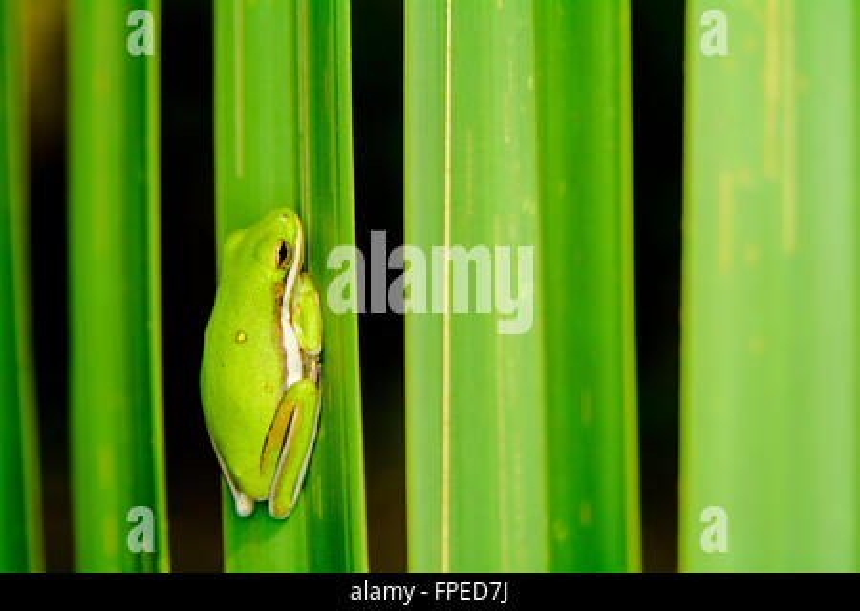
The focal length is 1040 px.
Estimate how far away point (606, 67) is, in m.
0.130
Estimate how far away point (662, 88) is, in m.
0.140
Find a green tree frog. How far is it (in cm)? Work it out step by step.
Location: (262, 365)
Endpoints: (270, 212), (270, 510)
Span in pixels = 510 - 212 = 298 px
Actual span: about 3.8 cm
Distance from the camera = focal length * actual span / span in pixels = 1040 * 3.8 / 298 = 13.3 cm
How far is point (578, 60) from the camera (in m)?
0.131
